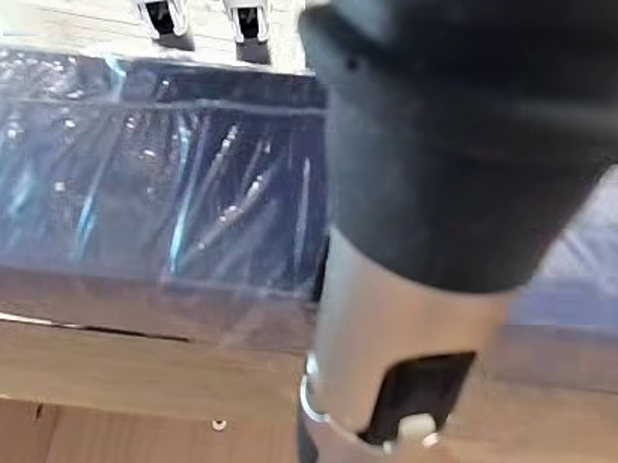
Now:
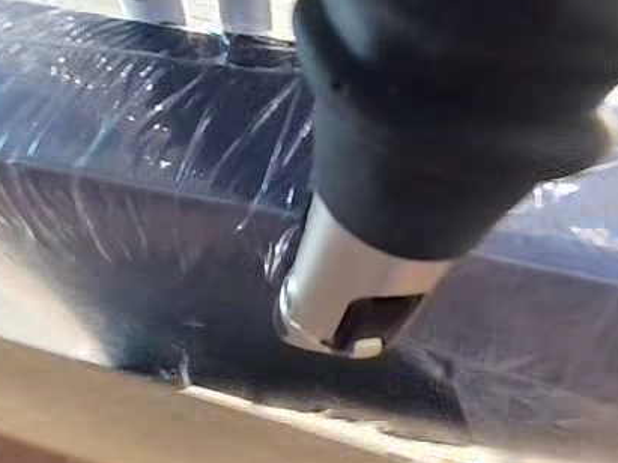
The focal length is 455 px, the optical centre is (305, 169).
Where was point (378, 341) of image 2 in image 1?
on the gripper
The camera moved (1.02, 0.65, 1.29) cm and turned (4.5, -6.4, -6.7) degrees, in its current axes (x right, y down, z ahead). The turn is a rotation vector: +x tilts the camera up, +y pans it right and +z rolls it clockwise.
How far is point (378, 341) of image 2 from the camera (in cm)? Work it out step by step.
Match in image 1: it moves with the camera, so can't triangulate
Depth by eye ≈ 9.6 cm
